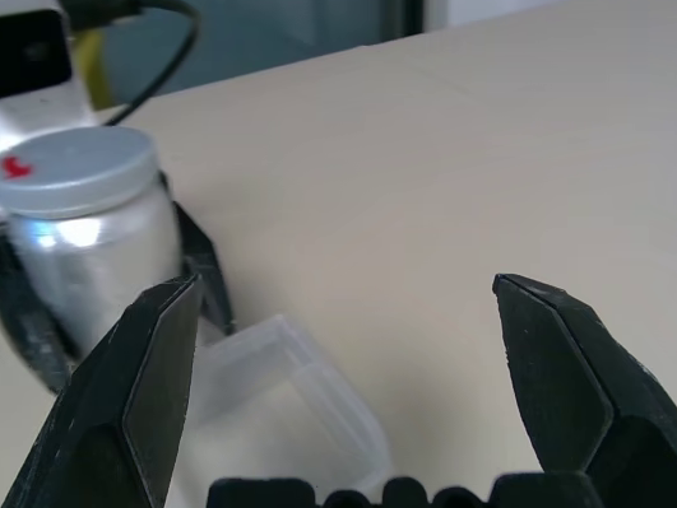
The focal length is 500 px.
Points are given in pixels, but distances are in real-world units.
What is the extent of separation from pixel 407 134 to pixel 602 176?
0.618ft

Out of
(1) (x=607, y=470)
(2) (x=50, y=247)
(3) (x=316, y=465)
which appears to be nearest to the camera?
(1) (x=607, y=470)

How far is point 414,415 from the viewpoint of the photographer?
257 millimetres

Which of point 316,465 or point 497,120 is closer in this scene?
point 316,465

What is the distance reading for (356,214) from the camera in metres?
0.41

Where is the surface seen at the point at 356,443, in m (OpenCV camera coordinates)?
(0.008, 0.091, 0.240)

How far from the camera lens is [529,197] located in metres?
0.42

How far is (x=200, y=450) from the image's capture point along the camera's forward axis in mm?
242

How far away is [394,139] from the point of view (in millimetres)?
523

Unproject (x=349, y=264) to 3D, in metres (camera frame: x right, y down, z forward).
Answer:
(0.007, 0.008, 0.362)

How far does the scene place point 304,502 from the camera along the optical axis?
0.06 m

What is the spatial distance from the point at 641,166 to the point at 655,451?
0.44m

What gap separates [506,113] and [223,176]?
31.1 centimetres

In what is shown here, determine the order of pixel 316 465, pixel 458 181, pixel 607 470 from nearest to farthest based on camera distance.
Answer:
pixel 607 470
pixel 316 465
pixel 458 181

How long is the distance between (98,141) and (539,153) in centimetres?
41.9

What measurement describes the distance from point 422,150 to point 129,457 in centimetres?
45.7

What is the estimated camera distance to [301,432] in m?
0.25

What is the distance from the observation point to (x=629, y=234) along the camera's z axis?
0.37m

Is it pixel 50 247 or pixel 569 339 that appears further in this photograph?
pixel 50 247

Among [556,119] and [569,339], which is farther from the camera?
[556,119]

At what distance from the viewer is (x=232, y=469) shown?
234 millimetres

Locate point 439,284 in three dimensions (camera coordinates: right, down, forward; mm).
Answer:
(66, 21, 338)

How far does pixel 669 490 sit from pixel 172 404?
3.24 inches
